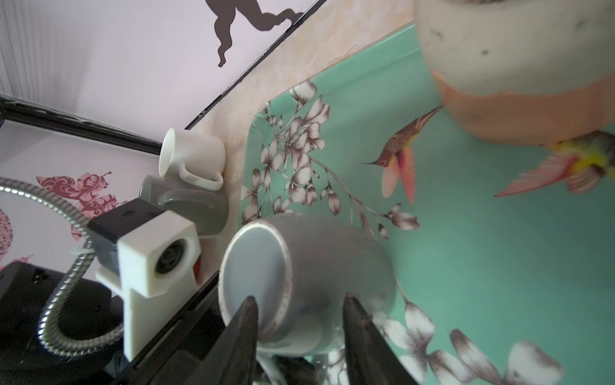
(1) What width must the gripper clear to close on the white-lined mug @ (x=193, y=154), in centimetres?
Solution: 11.5 centimetres.
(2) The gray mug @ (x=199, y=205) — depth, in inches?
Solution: 12.9 inches.
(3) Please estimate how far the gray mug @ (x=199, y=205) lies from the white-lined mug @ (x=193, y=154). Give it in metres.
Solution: 0.082 metres.
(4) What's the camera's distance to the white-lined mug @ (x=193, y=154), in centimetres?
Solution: 35.3 centimetres.
